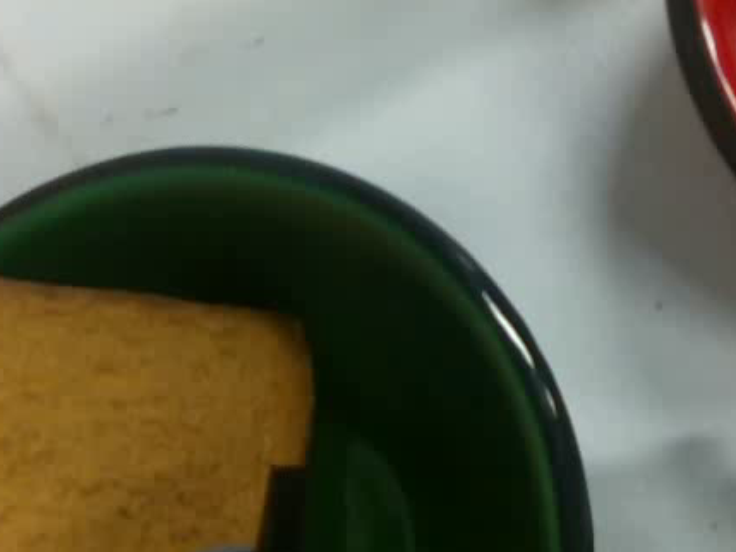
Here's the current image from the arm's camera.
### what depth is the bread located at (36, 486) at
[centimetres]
Approx. 17.9 centimetres

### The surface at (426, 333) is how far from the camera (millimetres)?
Approx. 206 millimetres

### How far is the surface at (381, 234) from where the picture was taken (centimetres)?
Approx. 19.8 centimetres

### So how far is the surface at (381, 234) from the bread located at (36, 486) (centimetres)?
Approx. 7.7 centimetres

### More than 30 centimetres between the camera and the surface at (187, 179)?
No

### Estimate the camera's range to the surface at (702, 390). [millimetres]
Approx. 227 millimetres

